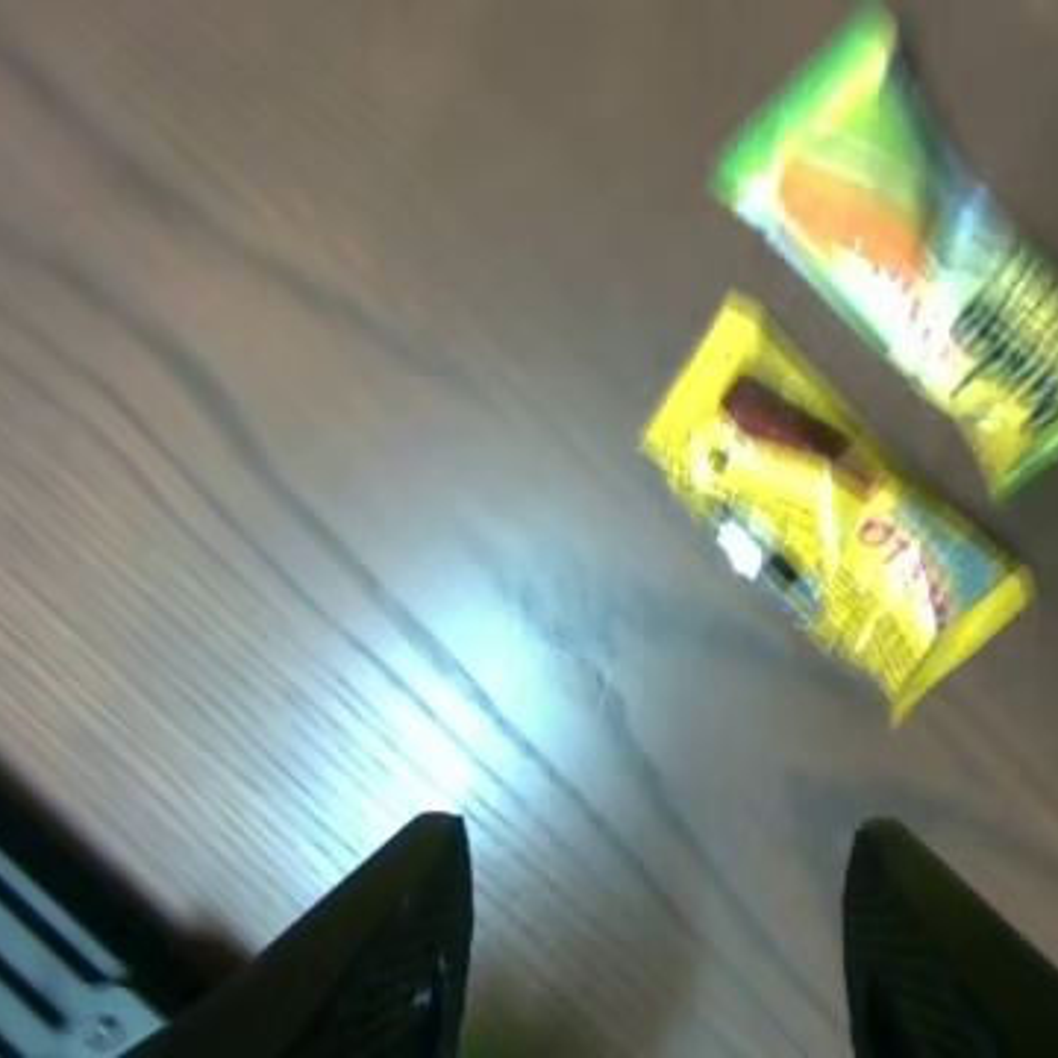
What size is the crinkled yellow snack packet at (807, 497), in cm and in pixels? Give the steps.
True span ≈ 11.2 cm
Opposite edges: (683, 375), (968, 655)
Apparent span = √((968 − 683)² + (655 − 375)²) = 400 px
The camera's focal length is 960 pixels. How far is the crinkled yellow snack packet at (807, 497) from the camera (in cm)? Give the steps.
Distance = focal length × true span ÷ apparent span = 960 × 11.2 ÷ 400 = 26.9 cm
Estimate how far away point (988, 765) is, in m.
0.269
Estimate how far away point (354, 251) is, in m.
0.300
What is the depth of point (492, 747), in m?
0.295
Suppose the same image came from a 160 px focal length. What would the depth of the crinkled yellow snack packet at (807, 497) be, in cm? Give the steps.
Distance = focal length × true span ÷ apparent span = 160 × 11.2 ÷ 400 = 4.5 cm
